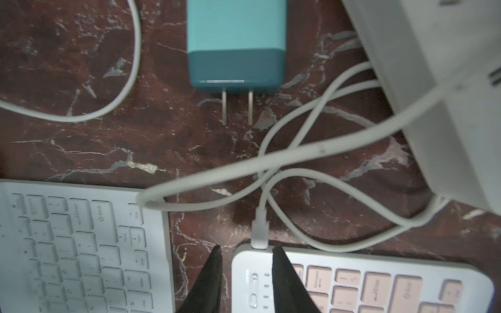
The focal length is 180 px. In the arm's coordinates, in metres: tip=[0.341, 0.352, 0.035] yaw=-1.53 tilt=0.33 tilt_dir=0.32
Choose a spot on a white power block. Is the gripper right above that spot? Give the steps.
White power block: pixel (421, 37)
Spot straight below the gripper: (249, 236)
Gap right in the picture ≈ 0.063 m
Gap up in the picture ≈ 0.093 m
Picture right, in the arm's axes = (cos(yaw), sin(yaw)) = (cos(-1.53), sin(-1.53)) = (0.041, -0.999)
Picture up, in the arm's axes = (-sin(yaw), cos(yaw)) = (0.999, 0.041)
Move = gap right · picture right + gap up · picture up = 0.063 · (0.041, -0.999) + 0.093 · (0.999, 0.041) = (0.095, -0.059) m
Goal = tip + move = (0.341, 0.352) + (0.095, -0.059) = (0.436, 0.293) m
Distance to move = √(0.095² + (-0.059)²) = 0.112 m
Lined up (within 0.02 m)? 0.112 ≥ 0.02, so no
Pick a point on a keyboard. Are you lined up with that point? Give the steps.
Keyboard: pixel (86, 259)
Spot straight below the gripper: (249, 236)
Gap right in the picture ≈ -0.118 m
Gap up in the picture ≈ -0.025 m
Picture right, in the arm's axes = (cos(yaw), sin(yaw)) = (cos(-1.53), sin(-1.53)) = (0.041, -0.999)
Picture up, in the arm's axes = (-sin(yaw), cos(yaw)) = (0.999, 0.041)
Move = gap right · picture right + gap up · picture up = -0.118 · (0.041, -0.999) + (-0.025) · (0.999, 0.041) = (-0.030, 0.117) m
Goal = tip + move = (0.341, 0.352) + (-0.030, 0.117) = (0.311, 0.469) m
Distance to move = √((-0.030)² + 0.117²) = 0.121 m
Lined up (within 0.02 m)? 0.121 ≥ 0.02, so no
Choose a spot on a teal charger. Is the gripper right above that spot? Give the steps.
Teal charger: pixel (235, 29)
Spot straight below the gripper: (249, 236)
Gap right in the picture ≈ -0.003 m
Gap up in the picture ≈ 0.099 m
Picture right, in the arm's axes = (cos(yaw), sin(yaw)) = (cos(-1.53), sin(-1.53)) = (0.041, -0.999)
Picture up, in the arm's axes = (-sin(yaw), cos(yaw)) = (0.999, 0.041)
Move = gap right · picture right + gap up · picture up = -0.003 · (0.041, -0.999) + 0.099 · (0.999, 0.041) = (0.099, 0.007) m
Goal = tip + move = (0.341, 0.352) + (0.099, 0.007) = (0.440, 0.359) m
Distance to move = √(0.099² + 0.007²) = 0.099 m
Lined up (within 0.02 m)? 0.099 ≥ 0.02, so no
